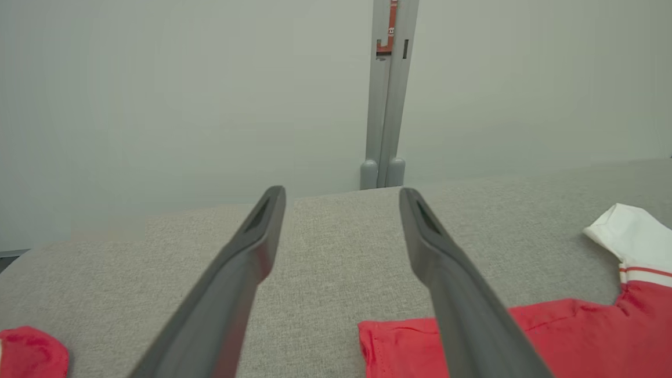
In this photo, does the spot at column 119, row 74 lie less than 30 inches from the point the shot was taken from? yes
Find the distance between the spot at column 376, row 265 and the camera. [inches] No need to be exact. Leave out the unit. 11
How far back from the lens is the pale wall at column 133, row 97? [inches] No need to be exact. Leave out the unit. 20
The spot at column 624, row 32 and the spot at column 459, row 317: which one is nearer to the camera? spot at column 459, row 317
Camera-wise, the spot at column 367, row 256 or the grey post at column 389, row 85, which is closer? spot at column 367, row 256
